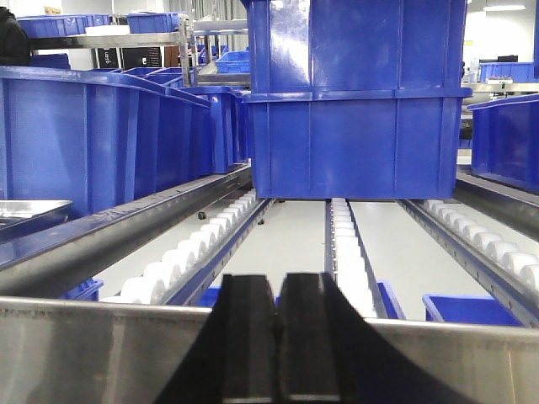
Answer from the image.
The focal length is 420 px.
the tall blue bin overall length ... 0.33 m
the tall blue bin real width ... 0.16 m
deeper object, the silver tray vs the tall blue bin ... the tall blue bin
lens-to-steel rail distance ... 0.18 m
